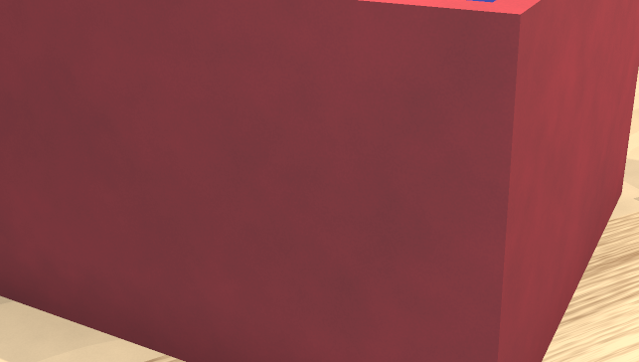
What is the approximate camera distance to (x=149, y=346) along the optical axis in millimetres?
361

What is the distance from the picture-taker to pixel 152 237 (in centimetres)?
33.0

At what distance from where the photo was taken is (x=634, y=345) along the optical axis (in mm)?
345

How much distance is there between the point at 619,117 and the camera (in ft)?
1.370

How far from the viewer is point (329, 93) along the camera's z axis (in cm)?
25.6

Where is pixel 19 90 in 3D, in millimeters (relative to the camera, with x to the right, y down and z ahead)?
(-129, -39, 337)

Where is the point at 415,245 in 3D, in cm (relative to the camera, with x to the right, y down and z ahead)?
(3.3, 2.2, 26.2)

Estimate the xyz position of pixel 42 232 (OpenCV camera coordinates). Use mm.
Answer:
(-130, 24, 369)

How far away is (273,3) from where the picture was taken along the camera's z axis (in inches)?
9.97

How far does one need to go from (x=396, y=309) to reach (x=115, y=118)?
0.445ft

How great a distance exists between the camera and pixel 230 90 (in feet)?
0.908

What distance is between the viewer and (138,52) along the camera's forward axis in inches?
11.51

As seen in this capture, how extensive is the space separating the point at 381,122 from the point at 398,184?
0.022 meters

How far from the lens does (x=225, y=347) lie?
334mm

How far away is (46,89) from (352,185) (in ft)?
0.478
